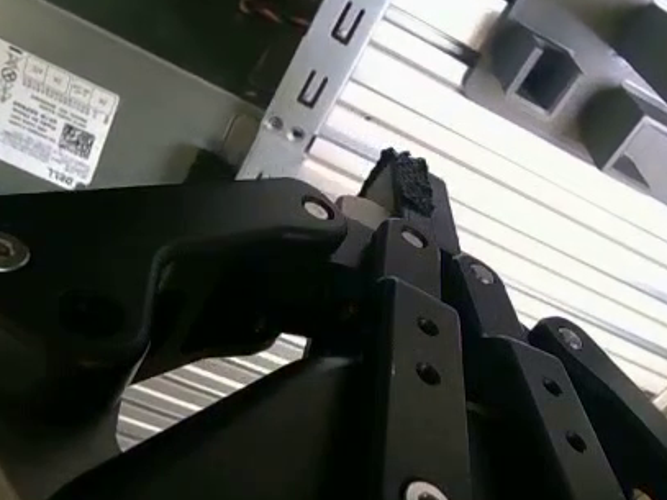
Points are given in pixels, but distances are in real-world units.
Let me check the distance from the spot at (356, 54) to the spot at (579, 133).
22.9 cm.
Of the two, the spot at (64, 7) and the spot at (212, 236), which is closest to the camera?
The spot at (212, 236).
Hey, which is nearer the camera, the spot at (579, 133) or the spot at (356, 54)?
The spot at (356, 54).
How far does the camera sit from the spot at (95, 251)?
8.0 cm.
Under 50 cm from the camera, the spot at (258, 110)? Reply YES or NO.
YES.
I'd like the distance from the camera to the spot at (603, 307).
44.2 cm.
